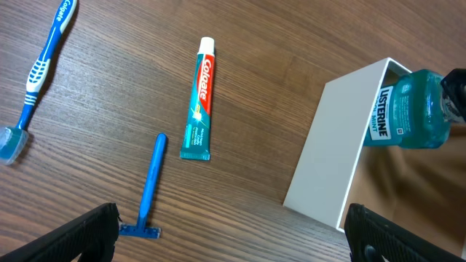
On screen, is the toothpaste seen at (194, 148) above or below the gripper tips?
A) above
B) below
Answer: A
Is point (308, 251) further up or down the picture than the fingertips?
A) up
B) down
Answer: B
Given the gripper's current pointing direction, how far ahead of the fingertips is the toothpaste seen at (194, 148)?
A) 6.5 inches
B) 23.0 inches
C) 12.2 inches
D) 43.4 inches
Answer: A
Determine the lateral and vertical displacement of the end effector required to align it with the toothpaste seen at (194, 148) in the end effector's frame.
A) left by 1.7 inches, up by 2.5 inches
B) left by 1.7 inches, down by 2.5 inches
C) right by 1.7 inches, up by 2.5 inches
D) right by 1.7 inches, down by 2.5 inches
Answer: B
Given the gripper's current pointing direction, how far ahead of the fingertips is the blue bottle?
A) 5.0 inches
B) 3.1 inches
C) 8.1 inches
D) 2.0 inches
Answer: A
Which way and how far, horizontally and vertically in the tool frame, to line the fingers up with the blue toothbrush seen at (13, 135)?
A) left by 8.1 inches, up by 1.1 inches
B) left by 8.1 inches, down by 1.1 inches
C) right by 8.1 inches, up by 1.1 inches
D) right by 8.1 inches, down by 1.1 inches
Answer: B
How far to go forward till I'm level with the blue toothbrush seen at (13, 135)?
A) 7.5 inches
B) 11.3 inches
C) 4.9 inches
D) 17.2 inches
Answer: C
